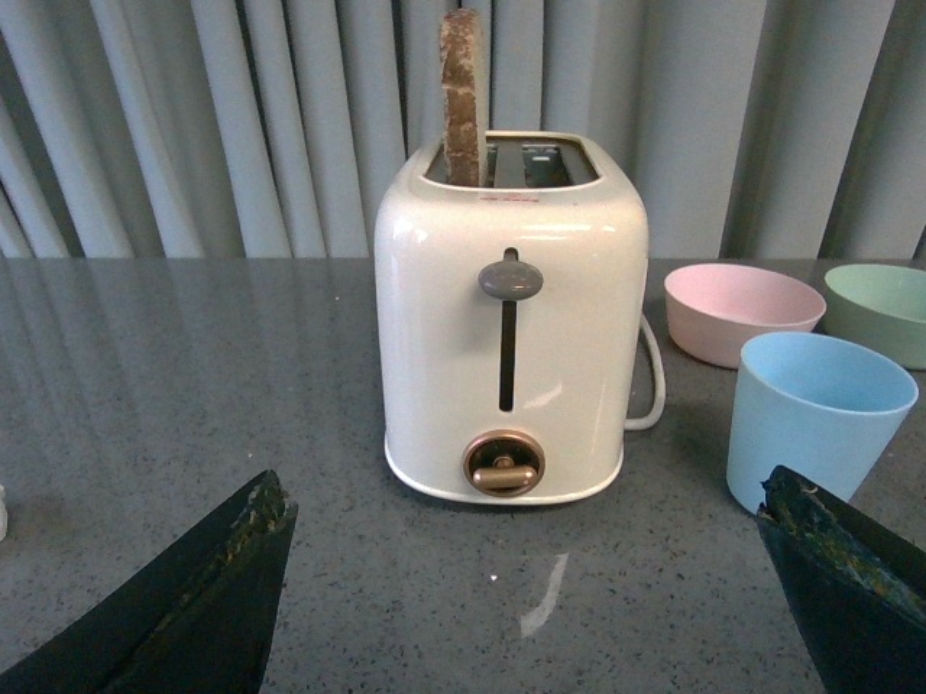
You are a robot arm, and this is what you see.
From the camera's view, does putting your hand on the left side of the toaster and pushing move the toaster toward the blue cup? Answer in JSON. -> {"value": "yes"}
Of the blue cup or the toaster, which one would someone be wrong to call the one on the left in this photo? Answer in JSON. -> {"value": "the blue cup"}
